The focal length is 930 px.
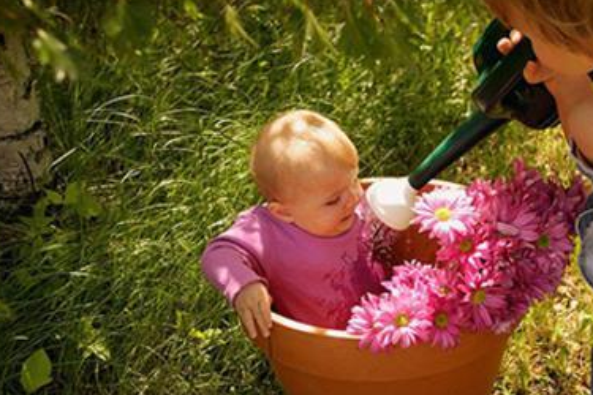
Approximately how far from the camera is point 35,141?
85.7 inches

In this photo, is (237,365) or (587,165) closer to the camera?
(587,165)

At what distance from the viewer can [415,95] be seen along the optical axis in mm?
2715

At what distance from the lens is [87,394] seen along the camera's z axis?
2094mm

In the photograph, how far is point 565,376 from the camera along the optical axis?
218 centimetres

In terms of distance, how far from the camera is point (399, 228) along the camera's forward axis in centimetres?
192

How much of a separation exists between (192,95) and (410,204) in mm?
929

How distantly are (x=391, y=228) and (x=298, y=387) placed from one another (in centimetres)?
41

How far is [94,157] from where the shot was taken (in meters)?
2.37

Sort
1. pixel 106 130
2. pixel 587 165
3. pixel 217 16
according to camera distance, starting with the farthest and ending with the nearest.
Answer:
pixel 106 130, pixel 217 16, pixel 587 165

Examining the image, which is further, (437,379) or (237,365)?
(237,365)

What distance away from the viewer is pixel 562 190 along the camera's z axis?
174cm

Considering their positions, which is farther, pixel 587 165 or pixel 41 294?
pixel 41 294

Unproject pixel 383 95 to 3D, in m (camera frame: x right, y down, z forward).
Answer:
(0.25, -0.30, 2.70)

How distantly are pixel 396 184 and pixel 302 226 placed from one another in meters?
0.21

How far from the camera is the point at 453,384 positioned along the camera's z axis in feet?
5.72

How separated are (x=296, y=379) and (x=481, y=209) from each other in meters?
0.48

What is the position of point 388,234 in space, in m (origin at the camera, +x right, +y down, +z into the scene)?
(0.20, 0.08, 2.06)

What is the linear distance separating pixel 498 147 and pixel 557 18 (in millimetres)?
1409

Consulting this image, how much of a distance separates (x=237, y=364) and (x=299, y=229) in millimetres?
378

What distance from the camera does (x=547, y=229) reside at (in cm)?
166

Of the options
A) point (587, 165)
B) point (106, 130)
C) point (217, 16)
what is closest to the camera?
point (587, 165)

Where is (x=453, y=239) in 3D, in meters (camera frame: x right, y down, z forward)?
(0.28, 0.08, 1.66)
